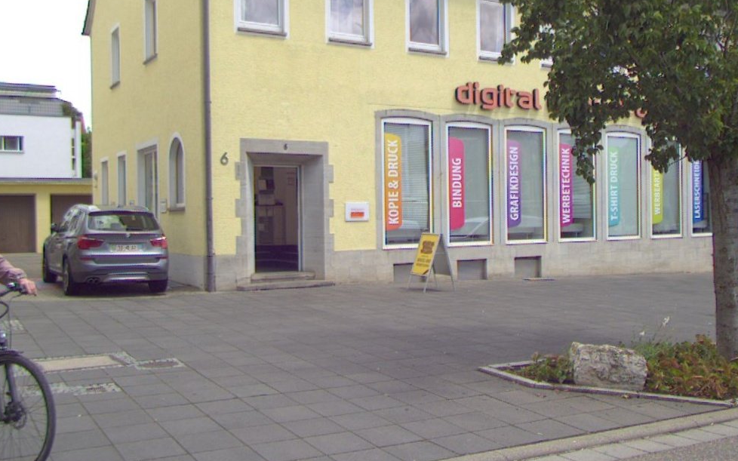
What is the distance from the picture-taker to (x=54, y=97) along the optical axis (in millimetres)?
48390

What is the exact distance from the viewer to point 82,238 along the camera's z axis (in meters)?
13.3

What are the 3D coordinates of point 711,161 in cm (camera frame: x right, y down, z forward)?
(358, -69, 782)

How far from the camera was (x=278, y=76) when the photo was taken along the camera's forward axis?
597 inches

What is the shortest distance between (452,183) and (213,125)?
5.98 metres

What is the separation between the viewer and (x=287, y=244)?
1822cm

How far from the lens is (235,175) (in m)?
14.8

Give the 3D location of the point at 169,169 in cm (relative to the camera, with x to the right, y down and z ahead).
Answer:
(-442, -131, 1634)

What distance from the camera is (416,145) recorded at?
1712cm

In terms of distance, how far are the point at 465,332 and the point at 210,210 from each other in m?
6.79

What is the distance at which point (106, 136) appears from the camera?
21.4 metres

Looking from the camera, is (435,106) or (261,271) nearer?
(261,271)

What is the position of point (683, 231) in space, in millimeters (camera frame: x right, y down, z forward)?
(9216, 13, 21976)

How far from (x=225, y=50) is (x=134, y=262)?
4.34m

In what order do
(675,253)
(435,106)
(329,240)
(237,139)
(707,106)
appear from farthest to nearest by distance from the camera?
(675,253) → (435,106) → (329,240) → (237,139) → (707,106)

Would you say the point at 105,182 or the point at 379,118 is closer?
the point at 379,118

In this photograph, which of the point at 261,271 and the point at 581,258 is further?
the point at 581,258

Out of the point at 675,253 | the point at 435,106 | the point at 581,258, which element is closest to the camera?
the point at 435,106

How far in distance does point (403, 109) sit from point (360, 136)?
1301 mm

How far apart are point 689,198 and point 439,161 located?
30.4 feet

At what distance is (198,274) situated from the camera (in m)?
14.4

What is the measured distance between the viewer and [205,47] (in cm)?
1436

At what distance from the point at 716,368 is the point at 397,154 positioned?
10389 mm
